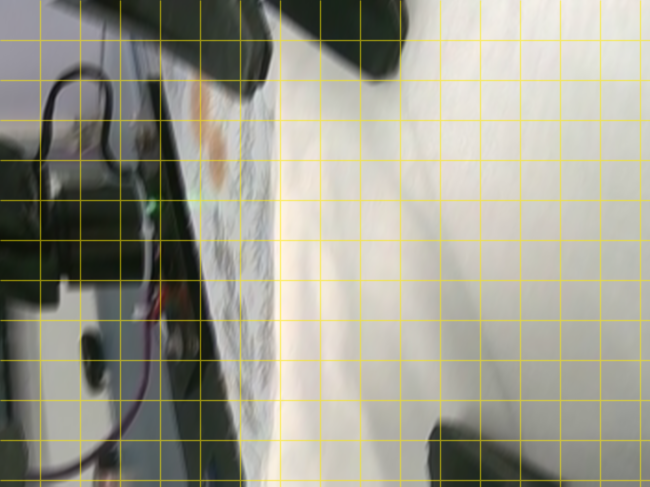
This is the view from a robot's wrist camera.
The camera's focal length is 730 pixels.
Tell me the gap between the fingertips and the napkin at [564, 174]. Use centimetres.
~7.9 cm.
